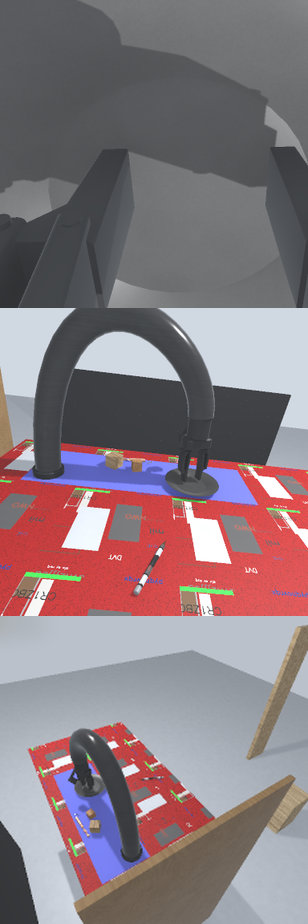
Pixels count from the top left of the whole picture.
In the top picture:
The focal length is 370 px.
Query: Ranking the plate near (178, 127) and the spot at (262, 260) by distance from the camera, which comes out farther?
Result: The spot at (262, 260), it's more distant.
Query: Distance from the plate near (178, 127) to the spot at (242, 156)?
Result: About 1.0in.
Query: Camera distance of the spot at (242, 156)?
Result: About 4.9in.
Query: Checking: how far is the spot at (35, 174) from my camera right now?
Result: 5.3in or so.
